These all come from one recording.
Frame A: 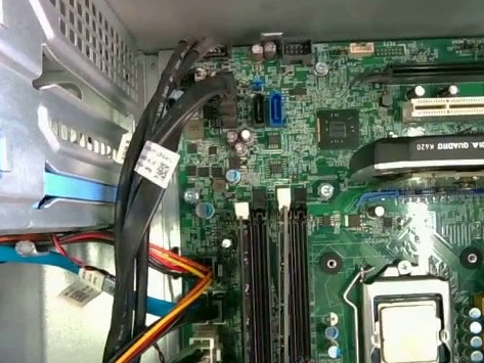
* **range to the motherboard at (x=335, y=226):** 0.21 m.
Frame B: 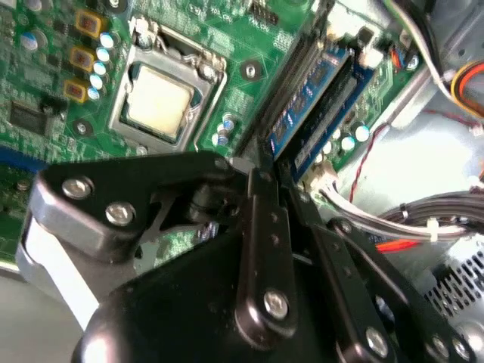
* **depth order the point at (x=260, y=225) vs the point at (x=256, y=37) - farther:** The point at (x=256, y=37).
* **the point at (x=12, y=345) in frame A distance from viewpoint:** 0.23 m.
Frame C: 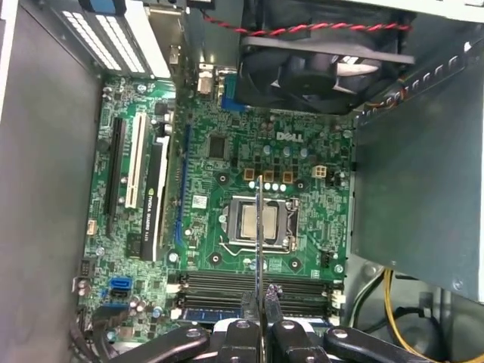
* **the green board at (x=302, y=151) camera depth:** 0.28 m.
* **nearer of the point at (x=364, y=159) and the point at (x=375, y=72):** The point at (x=375, y=72).
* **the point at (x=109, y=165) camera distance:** 0.27 m.
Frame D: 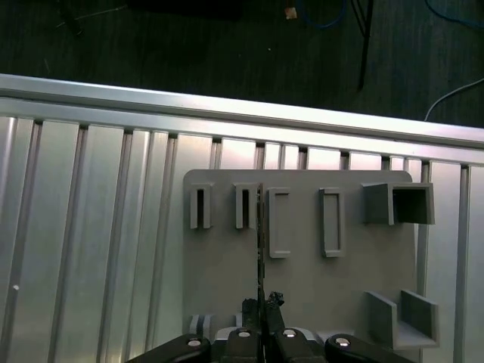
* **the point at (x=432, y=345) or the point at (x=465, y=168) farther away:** The point at (x=465, y=168).
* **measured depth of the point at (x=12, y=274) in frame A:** 0.24 m.
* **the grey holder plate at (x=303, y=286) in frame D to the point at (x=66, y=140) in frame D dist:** 0.24 m.
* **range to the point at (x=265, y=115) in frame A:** 0.22 m.
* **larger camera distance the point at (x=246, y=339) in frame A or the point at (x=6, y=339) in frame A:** The point at (x=6, y=339) in frame A.
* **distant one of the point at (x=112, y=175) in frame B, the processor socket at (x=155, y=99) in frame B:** The processor socket at (x=155, y=99) in frame B.
